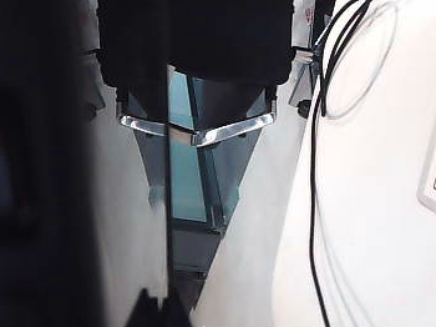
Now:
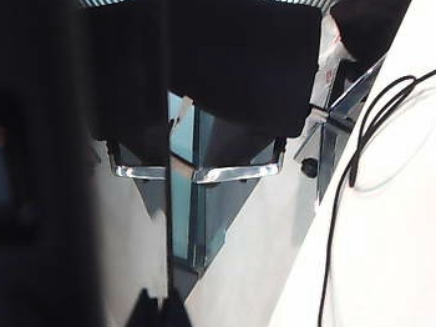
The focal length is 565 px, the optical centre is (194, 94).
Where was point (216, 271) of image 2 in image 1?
[236, 227]
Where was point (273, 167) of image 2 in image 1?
[267, 117]
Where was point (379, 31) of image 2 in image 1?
out of view
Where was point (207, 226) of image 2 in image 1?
[220, 186]
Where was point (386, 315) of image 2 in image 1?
[375, 244]
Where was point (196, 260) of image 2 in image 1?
[215, 220]
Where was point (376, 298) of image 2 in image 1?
[364, 229]
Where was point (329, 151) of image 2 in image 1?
hidden
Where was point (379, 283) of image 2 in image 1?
[364, 214]
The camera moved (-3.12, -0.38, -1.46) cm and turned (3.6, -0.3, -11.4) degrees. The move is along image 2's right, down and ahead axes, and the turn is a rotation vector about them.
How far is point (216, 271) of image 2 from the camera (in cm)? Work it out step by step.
In image 1: (236, 227)
Lens distortion: small
Corrected for the turn = (236, 227) rotated by (-3.6, 0.3, 11.4) degrees = (209, 271)
Disparity in x = 209 − 216 = -7 px, too small to triangulate
Estimated depth ≈ 251.1 cm
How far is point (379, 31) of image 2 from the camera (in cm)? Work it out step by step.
In image 1: out of view, so can't triangulate
Estimated depth ≈ 184.3 cm
